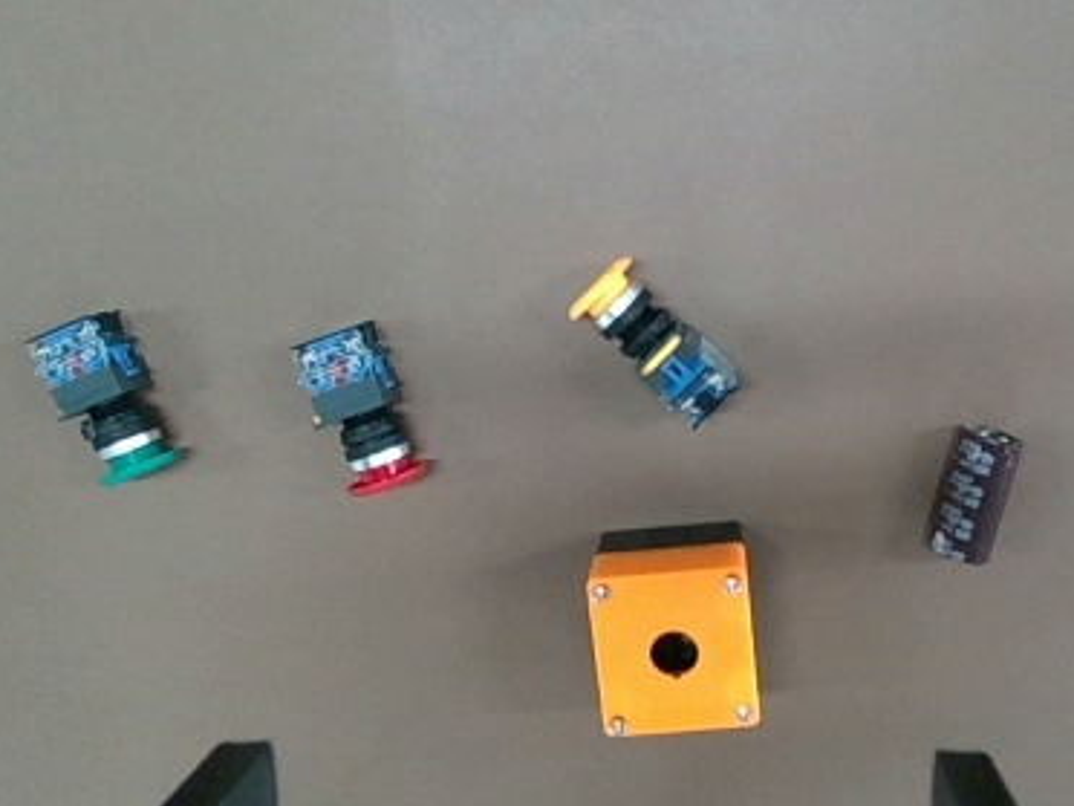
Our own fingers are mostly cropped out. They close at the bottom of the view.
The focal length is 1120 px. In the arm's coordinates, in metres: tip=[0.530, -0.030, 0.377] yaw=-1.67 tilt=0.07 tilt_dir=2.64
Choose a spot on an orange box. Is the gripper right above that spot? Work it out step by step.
Orange box: at (671, 585)
Going straight down, the gripper lands at: (676, 368)
Error right in the image ≈ -0.003 m
Error up in the image ≈ -0.093 m
Image right, in the arm's axes = (cos(yaw), sin(yaw)) = (cos(-1.67), sin(-1.67)) = (-0.099, -0.995)
Image up, in the arm's axes = (-sin(yaw), cos(yaw)) = (0.995, -0.099)
Move = error right × image right + error up × image up = -0.003 × (-0.099, -0.995) + (-0.093) × (0.995, -0.099) = (-0.092, 0.012) m
Goal = tip + move = (0.530, -0.030) + (-0.092, 0.012) = (0.438, -0.018) m
Length of the move = √((-0.092)² + 0.012²) = 0.093 m
Lined up (within 0.02 m)? 0.093 ≥ 0.02, so no
